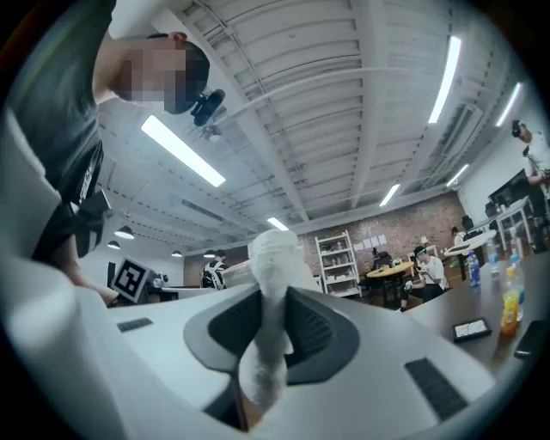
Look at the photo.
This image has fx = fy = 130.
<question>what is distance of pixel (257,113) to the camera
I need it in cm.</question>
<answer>144.3 cm.</answer>
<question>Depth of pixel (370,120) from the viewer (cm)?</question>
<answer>132.7 cm.</answer>
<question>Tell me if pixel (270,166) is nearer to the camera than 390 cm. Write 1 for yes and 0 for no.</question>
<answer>1</answer>
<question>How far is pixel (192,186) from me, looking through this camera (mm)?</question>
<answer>2549 mm.</answer>
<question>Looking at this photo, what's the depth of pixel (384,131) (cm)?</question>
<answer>169.3 cm.</answer>
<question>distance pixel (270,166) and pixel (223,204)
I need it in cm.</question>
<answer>203.0 cm.</answer>
